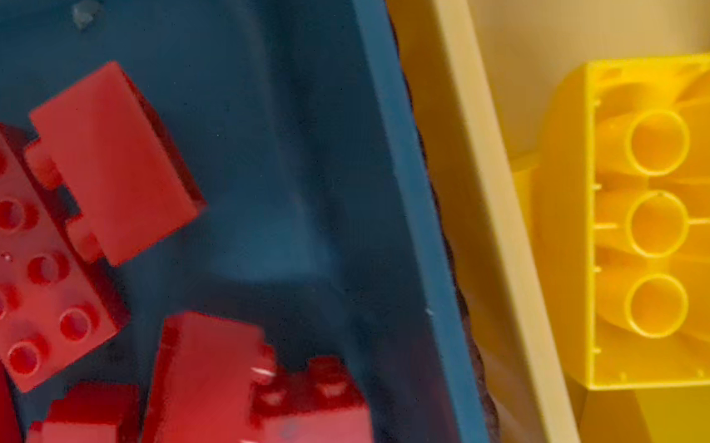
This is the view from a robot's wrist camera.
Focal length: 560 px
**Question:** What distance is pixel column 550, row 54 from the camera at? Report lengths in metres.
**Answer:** It's about 0.183 m away.

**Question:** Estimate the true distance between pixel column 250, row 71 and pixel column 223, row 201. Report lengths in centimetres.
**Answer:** The distance is about 3.7 cm.

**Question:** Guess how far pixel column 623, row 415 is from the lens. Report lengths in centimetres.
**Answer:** Pixel column 623, row 415 sits about 17.4 cm away.

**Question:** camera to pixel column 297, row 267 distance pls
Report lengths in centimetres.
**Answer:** 16.8 cm.

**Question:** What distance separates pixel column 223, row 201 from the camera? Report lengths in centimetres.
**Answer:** Close to 16.3 cm.

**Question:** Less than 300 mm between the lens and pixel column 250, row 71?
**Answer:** yes

